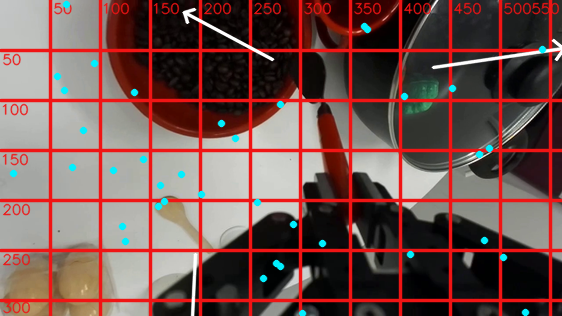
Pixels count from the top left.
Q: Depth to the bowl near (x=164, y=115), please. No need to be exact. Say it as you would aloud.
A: Twenty-seven centimetres.
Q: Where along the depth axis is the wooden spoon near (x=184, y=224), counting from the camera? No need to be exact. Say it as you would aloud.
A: Forty-one centimetres.
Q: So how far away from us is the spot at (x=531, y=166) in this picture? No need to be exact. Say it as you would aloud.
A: One hundred two centimetres.
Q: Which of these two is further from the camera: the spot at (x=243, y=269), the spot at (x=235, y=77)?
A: The spot at (x=235, y=77).
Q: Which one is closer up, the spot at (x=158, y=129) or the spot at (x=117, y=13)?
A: The spot at (x=117, y=13).
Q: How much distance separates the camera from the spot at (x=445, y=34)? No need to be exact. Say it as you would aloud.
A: Twenty-six centimetres.
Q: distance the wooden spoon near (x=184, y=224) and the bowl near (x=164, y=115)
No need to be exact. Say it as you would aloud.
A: Nineteen centimetres.
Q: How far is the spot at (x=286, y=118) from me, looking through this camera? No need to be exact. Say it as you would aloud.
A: Thirty-eight centimetres.
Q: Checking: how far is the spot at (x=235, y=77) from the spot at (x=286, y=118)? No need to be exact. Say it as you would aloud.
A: Ten centimetres.
